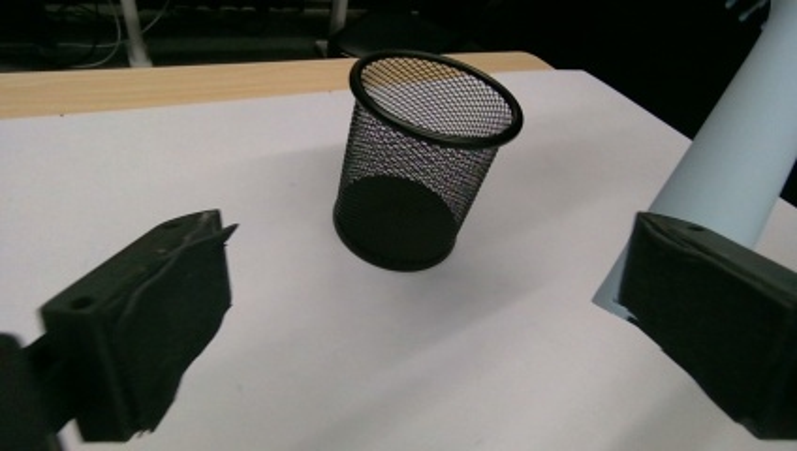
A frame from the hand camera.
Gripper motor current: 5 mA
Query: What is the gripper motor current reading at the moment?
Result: The gripper motor current is 5 mA.
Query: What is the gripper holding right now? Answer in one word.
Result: Nothing
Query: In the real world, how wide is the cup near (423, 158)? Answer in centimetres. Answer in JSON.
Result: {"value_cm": 7.5}
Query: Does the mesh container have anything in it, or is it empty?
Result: It is empty
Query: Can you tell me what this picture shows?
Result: A black wire mesh container stands on a white tabletop between two dark gripper fingers, with a pale blue object at the right.
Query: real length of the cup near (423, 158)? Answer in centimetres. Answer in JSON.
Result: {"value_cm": 12.6}
